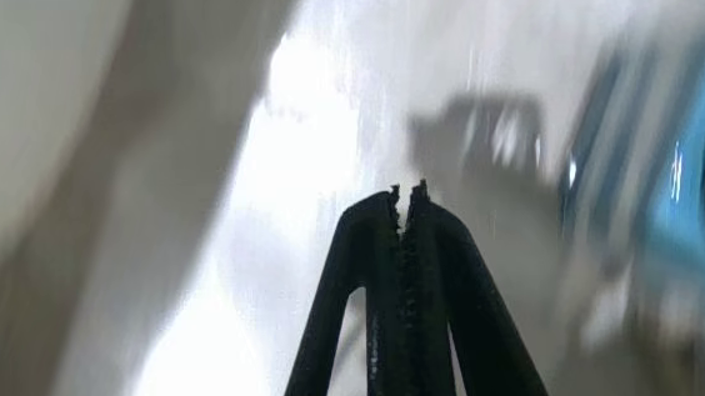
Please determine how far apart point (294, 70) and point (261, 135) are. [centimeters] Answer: Around 3.9 centimeters, point to point.
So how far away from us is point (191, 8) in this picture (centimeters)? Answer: Estimated at 44.6 centimeters.
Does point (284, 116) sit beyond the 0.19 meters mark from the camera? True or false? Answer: True.
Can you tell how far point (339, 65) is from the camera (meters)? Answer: The camera is 0.441 meters from point (339, 65).
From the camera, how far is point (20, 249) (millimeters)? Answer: 464 millimeters from the camera.
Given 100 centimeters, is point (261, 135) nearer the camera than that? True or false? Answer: True.
